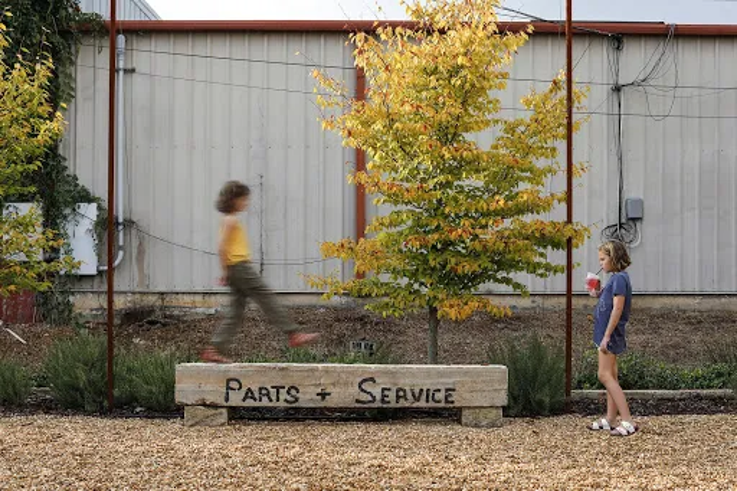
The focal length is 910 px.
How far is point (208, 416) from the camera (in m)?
6.62
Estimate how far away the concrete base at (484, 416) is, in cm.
672.3
